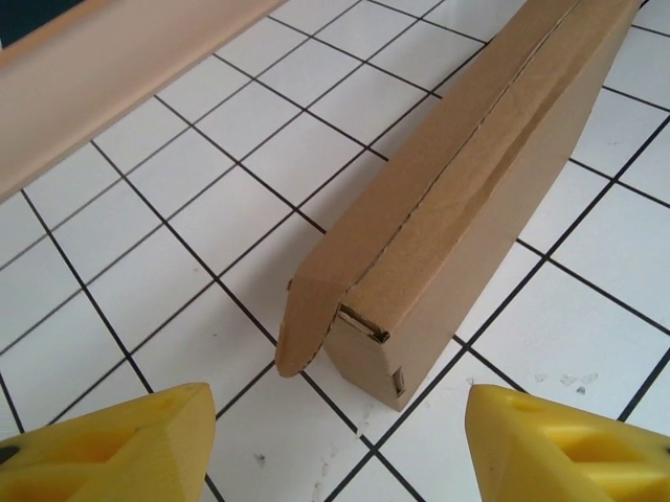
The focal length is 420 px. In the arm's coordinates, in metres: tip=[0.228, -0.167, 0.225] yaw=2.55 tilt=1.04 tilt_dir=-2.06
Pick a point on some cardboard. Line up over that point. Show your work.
Cardboard: pixel (384, 290)
Spot straight below the gripper: (394, 477)
Gap right in the image: about 0.010 m (measured parallel to the ground, though from here the point appears left of the landing spot)
Gap up in the image: about 0.056 m
Image right, in the arm's axes = (cos(yaw), sin(yaw)) = (cos(2.55), sin(2.55)) = (-0.830, 0.558)
Image up, in the arm's axes = (-sin(yaw), cos(yaw)) = (-0.558, -0.830)
Move = gap right * image right + gap up * image up = 0.010 * (-0.830, 0.558) + 0.056 * (-0.558, -0.830) = (-0.040, -0.041) m
New position = tip + move = (0.228, -0.167) + (-0.040, -0.041) = (0.188, -0.208) m
Length of the move = sqrt((-0.040)^2 + (-0.041)^2) = 0.057 m
Already lined up (within 0.02 m)? 0.057 >= 0.02, so no
